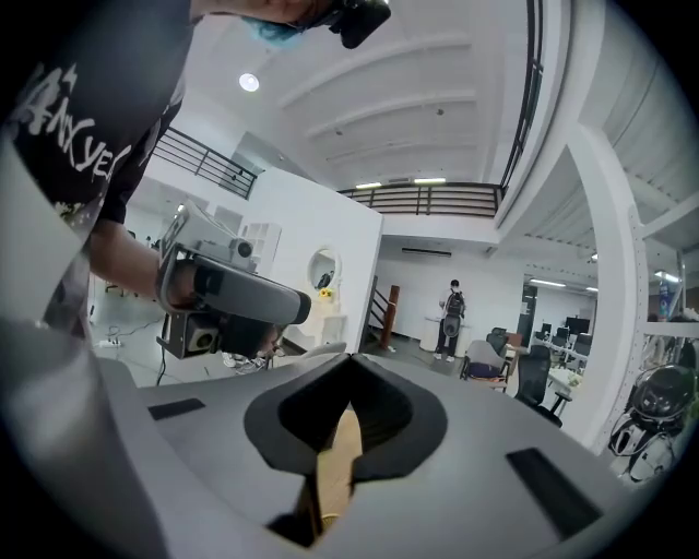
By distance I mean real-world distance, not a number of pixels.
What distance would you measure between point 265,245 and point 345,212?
1596 mm

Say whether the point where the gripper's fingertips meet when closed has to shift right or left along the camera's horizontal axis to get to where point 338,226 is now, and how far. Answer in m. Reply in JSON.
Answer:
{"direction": "left", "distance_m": 0.172}

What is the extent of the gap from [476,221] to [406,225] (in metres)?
1.381

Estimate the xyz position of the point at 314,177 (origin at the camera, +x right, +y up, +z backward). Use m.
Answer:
(-1.546, 4.130, -6.326)

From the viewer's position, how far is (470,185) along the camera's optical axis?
8.960 feet

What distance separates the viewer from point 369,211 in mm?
2083

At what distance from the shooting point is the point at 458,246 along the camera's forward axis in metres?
3.689

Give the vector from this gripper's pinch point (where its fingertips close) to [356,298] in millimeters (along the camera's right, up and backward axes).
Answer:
(76, -224, -1860)

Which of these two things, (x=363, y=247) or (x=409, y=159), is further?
(x=409, y=159)

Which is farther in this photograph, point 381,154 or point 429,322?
point 381,154

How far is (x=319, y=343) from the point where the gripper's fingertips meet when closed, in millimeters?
1642

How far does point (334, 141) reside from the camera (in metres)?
5.063

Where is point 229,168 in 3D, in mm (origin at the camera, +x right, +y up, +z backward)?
(-3411, 3019, -3602)

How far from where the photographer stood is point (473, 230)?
2.608 m

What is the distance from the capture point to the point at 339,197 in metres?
2.375

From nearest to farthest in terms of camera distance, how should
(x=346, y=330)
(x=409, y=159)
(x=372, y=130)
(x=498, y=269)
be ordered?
1. (x=346, y=330)
2. (x=498, y=269)
3. (x=372, y=130)
4. (x=409, y=159)

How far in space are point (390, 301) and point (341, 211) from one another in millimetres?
1972

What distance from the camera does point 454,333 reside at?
107.59 inches

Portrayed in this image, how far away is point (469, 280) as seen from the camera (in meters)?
3.451

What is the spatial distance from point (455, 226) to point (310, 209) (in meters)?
2.680

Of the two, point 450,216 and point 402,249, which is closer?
point 450,216

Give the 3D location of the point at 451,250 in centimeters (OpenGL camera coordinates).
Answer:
(250.9, 62.0, -375.0)

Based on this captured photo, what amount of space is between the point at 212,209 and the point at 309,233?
3.442 metres

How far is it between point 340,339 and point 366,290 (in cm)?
67.7

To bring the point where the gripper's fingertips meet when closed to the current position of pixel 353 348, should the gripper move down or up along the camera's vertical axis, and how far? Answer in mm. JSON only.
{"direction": "down", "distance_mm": 829}

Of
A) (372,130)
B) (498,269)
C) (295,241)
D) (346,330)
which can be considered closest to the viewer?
(346,330)

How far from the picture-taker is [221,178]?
11.538 feet
